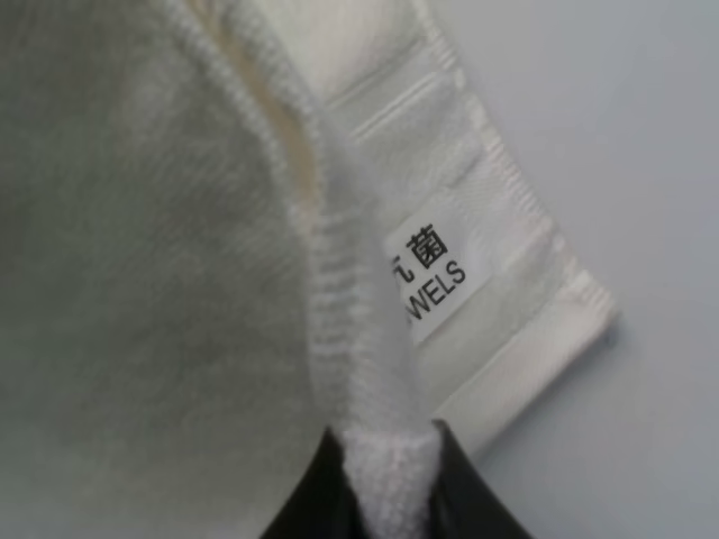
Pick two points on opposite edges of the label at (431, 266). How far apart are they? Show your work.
True size ≈ 3.0 cm
Endpoints: (397, 229), (464, 302)
Apparent size = √((464 − 397)² + (302 − 229)²) = 99 px
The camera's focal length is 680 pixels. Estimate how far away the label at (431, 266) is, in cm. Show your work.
Distance = focal length × true size / apparent size = 680 × 3.0 / 99 = 20.6 cm
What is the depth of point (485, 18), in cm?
21.1
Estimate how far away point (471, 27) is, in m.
0.209
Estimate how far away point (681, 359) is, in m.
0.228
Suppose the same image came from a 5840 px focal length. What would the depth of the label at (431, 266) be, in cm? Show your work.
Distance = focal length × true size / apparent size = 5840 × 3.0 / 99 = 177.0 cm
